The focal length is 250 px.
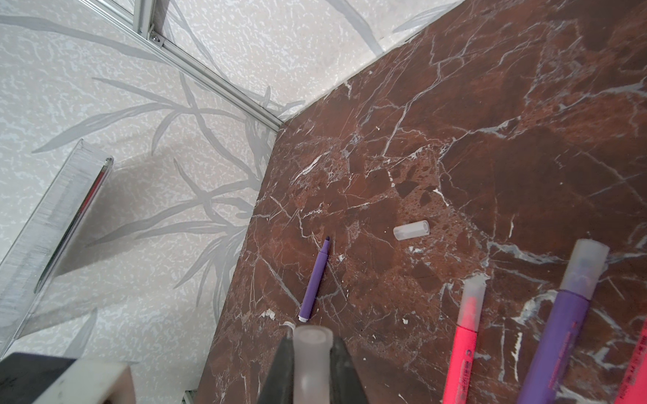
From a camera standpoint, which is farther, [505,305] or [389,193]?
[389,193]

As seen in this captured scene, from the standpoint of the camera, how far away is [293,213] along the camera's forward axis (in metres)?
0.512

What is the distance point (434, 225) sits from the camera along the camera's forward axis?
281mm

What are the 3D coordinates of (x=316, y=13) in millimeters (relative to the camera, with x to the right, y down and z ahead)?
(-15, -336, 478)

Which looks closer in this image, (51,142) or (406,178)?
(406,178)

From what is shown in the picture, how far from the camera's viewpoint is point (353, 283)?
0.332m

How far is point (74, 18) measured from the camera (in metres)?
0.512

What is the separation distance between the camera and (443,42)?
374 millimetres

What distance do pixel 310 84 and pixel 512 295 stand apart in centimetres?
58.6

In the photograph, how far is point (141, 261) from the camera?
1.815ft

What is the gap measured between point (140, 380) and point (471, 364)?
0.677 meters

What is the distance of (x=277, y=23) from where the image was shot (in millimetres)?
510

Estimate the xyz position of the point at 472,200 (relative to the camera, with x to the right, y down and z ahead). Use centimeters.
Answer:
(14.9, -0.1, 26.1)

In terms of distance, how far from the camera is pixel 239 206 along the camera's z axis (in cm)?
71.6

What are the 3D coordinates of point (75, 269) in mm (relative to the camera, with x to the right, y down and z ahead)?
(-513, 130, 480)

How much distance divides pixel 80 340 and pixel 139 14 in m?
0.657

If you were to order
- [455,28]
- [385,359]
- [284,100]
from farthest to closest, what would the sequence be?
[284,100]
[455,28]
[385,359]

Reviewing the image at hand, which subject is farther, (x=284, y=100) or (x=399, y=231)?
(x=284, y=100)

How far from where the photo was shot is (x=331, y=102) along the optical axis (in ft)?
1.845

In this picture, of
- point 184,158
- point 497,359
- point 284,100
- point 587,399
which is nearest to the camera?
point 587,399

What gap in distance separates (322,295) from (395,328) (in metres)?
0.124

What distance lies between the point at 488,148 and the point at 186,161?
2.124 ft

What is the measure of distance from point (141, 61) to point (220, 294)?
0.587 metres
